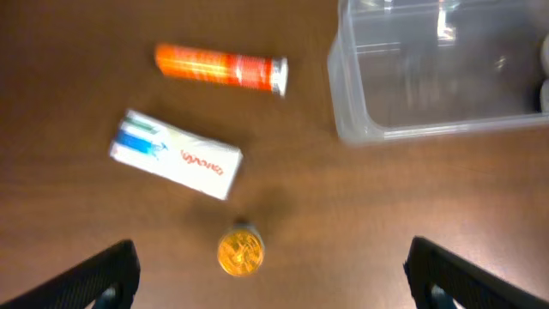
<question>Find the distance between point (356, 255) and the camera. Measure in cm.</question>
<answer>About 30.1 cm.</answer>
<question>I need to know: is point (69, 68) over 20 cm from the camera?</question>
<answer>Yep.</answer>
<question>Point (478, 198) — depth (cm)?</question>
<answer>About 31.3 cm.</answer>
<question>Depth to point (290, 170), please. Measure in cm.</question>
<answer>About 30.9 cm.</answer>
